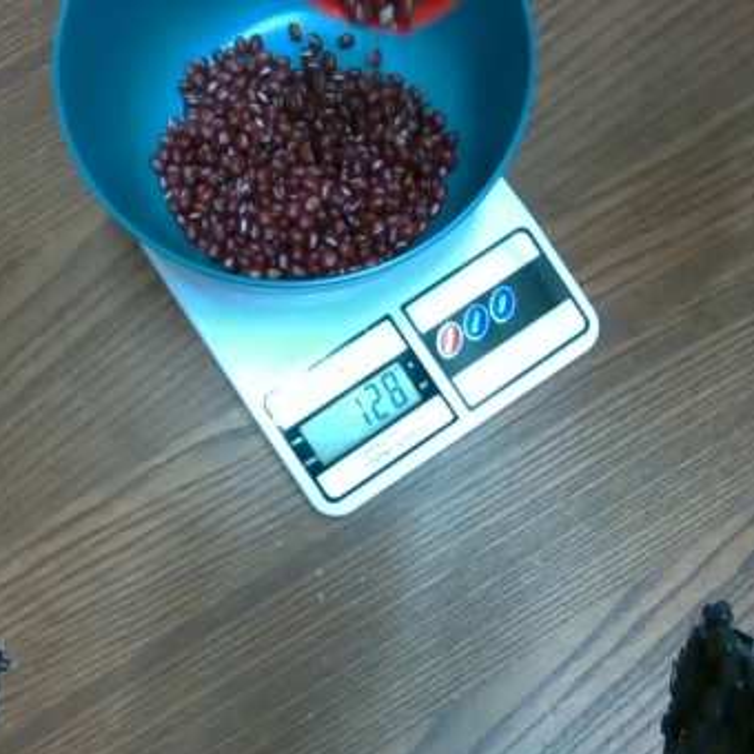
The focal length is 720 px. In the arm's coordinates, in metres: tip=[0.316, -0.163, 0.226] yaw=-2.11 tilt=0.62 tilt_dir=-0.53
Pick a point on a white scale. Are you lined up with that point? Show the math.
White scale: at (375, 364)
Spot straight below the gripper: (349, 562)
Error right in the image ≈ 0.011 m
Error up in the image ≈ 0.086 m
Image right, in the arm's axes = (cos(yaw), sin(yaw)) = (cos(-2.11), sin(-2.11)) = (-0.513, -0.858)
Image up, in the arm's axes = (-sin(yaw), cos(yaw)) = (0.858, -0.513)
Move = error right × image right + error up × image up = 0.011 × (-0.513, -0.858) + 0.086 × (0.858, -0.513) = (0.068, -0.054) m
Target = tip + move = (0.316, -0.163) + (0.068, -0.054) = (0.384, -0.217) m
Length of the move = √(0.068² + (-0.054)²) = 0.087 m
Lined up (within 0.02 m)? 0.087 ≥ 0.02, so no
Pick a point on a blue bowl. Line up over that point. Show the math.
Blue bowl: at (129, 41)
Spot straight below the gripper: (349, 562)
Error right in the image ≈ -0.087 m
Error up in the image ≈ 0.204 m
Image right, in the arm's axes = (cos(yaw), sin(yaw)) = (cos(-2.11), sin(-2.11)) = (-0.513, -0.858)
Image up, in the arm's axes = (-sin(yaw), cos(yaw)) = (0.858, -0.513)
Move = error right × image right + error up × image up = -0.087 × (-0.513, -0.858) + 0.204 × (0.858, -0.513) = (0.220, -0.030) m
Target = tip + move = (0.316, -0.163) + (0.220, -0.030) = (0.536, -0.193) m
Length of the move = √(0.220² + (-0.030)²) = 0.222 m
Lined up before moving (within 0.02 m)? 0.222 ≥ 0.02, so no
